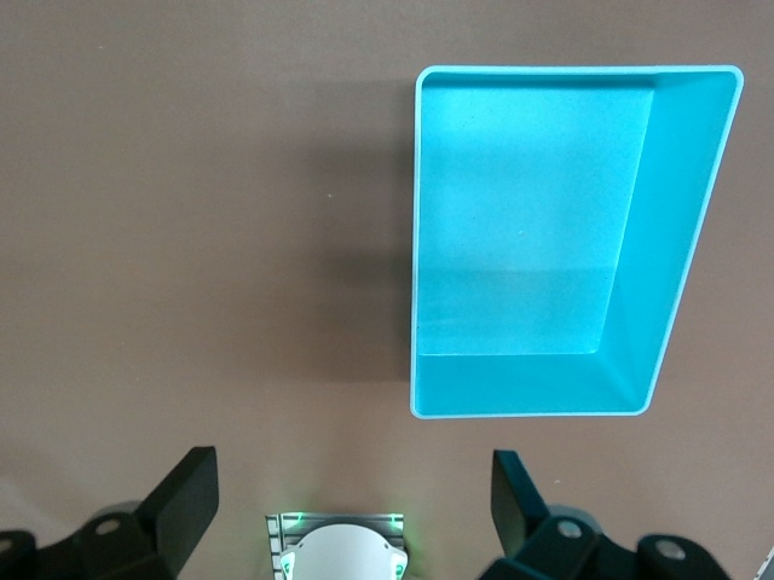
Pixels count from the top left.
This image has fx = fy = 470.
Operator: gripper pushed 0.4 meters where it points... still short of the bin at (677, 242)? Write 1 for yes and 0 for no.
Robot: 0
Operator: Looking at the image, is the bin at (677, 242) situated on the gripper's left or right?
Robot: right
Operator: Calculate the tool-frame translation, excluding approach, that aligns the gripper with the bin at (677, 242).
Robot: right 0.267 meters / up 0.075 meters
